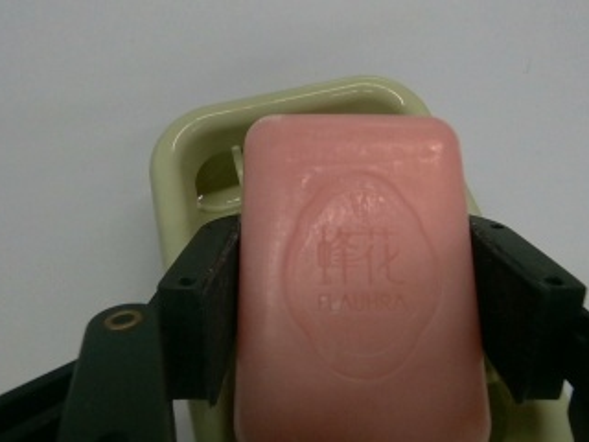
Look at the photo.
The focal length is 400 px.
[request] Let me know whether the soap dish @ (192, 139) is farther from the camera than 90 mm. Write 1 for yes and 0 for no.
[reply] 1
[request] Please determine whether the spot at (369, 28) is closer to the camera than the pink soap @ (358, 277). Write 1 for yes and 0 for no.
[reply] 0
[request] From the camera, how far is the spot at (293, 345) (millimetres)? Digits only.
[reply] 69
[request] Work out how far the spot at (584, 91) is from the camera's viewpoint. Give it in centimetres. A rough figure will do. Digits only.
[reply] 17
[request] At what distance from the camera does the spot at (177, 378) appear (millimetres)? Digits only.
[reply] 70
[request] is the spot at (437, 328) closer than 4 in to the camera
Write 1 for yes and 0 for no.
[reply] 1
